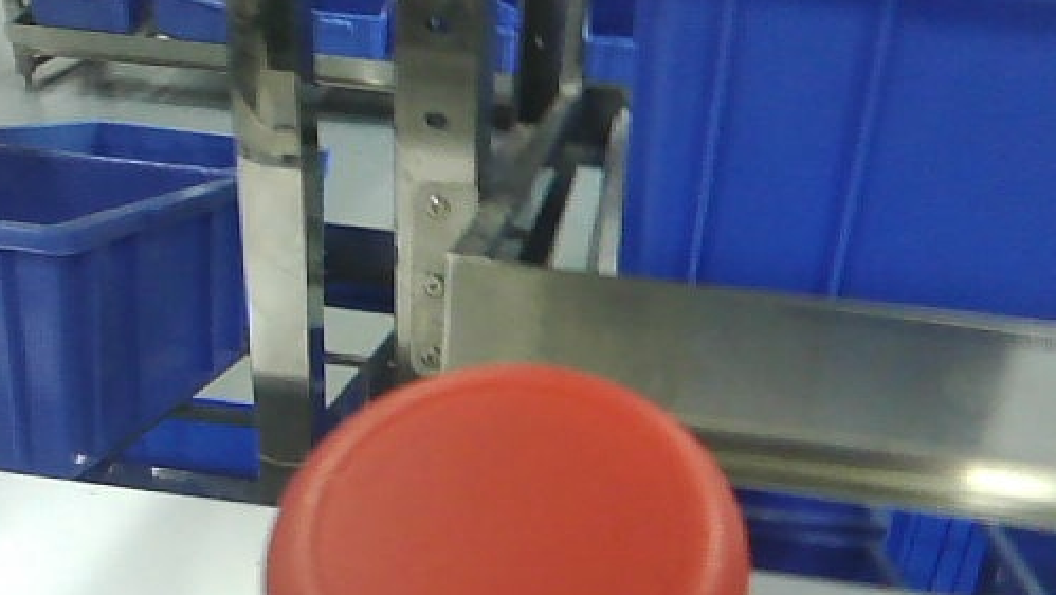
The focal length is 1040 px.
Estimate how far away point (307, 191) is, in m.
0.594
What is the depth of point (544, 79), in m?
1.181
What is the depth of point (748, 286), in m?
0.500
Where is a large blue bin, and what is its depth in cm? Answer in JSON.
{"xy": [49, 297], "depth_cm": 64.4}
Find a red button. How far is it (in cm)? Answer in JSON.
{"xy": [511, 547], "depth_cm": 7.9}
